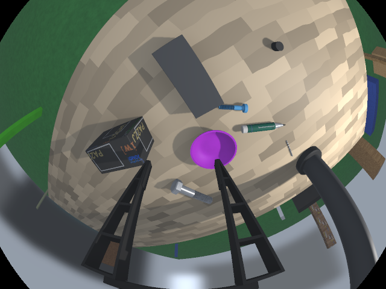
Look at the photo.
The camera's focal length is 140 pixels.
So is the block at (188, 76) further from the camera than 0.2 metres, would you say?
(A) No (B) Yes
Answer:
(A) No
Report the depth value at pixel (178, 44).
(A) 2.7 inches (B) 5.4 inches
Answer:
(B) 5.4 inches
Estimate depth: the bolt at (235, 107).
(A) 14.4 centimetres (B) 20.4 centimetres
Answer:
(B) 20.4 centimetres
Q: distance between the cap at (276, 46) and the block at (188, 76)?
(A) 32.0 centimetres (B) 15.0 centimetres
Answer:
(B) 15.0 centimetres
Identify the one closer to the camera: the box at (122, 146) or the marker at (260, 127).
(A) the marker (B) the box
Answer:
(B) the box
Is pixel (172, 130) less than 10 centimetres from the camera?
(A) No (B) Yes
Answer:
(A) No
